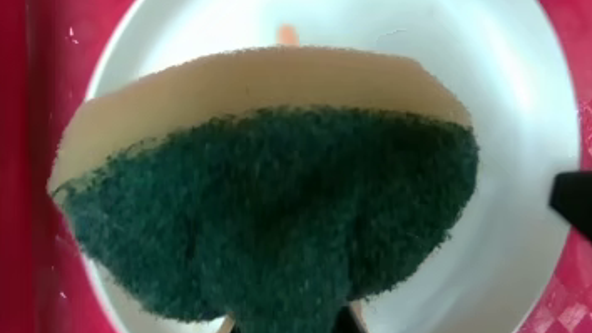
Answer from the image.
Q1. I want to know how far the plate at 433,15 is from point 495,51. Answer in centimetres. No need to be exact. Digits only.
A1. 3

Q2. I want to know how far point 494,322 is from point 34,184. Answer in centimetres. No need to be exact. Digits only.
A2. 19

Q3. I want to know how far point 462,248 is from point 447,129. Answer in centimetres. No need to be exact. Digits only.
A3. 17

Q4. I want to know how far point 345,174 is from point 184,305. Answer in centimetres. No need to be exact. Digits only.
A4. 3

